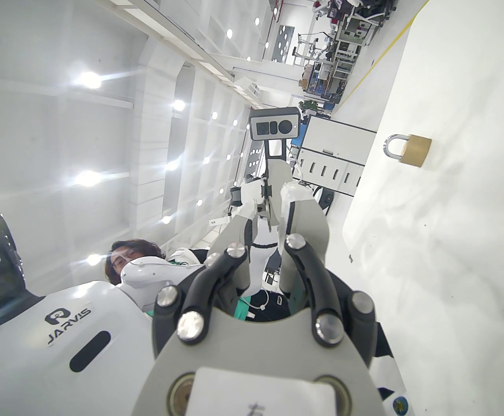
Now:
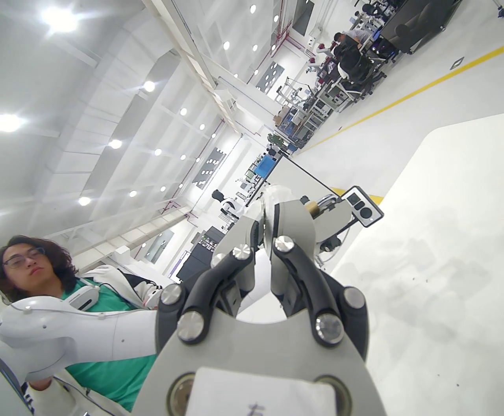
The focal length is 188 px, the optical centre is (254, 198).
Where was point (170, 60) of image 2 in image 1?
[187, 74]
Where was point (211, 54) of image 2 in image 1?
[218, 49]
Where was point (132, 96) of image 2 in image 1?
[170, 120]
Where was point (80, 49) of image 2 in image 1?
[115, 97]
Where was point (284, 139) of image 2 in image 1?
[318, 101]
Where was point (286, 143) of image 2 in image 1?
[320, 104]
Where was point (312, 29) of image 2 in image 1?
out of view
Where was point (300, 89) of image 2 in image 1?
[316, 40]
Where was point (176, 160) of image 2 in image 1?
[224, 162]
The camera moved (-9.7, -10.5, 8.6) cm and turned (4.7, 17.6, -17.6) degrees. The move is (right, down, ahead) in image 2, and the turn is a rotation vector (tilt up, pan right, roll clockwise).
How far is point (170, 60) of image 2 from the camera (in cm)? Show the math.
In image 1: (187, 74)
Lens distortion: too large to triangulate
Depth by eye ≈ 358.4 cm
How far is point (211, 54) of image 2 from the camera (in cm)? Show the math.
In image 1: (218, 49)
Lens distortion: too large to triangulate
Depth by eye ≈ 418.6 cm
